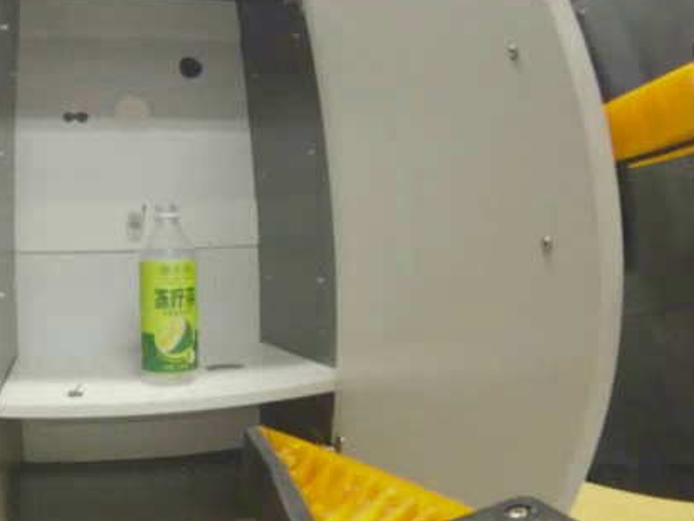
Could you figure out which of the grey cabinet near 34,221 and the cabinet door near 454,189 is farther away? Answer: The grey cabinet
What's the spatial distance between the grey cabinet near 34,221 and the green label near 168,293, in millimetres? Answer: 297 millimetres
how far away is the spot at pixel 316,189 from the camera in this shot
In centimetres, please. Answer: 63.3 centimetres
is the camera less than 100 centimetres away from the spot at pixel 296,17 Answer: Yes
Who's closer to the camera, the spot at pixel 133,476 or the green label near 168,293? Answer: The green label near 168,293
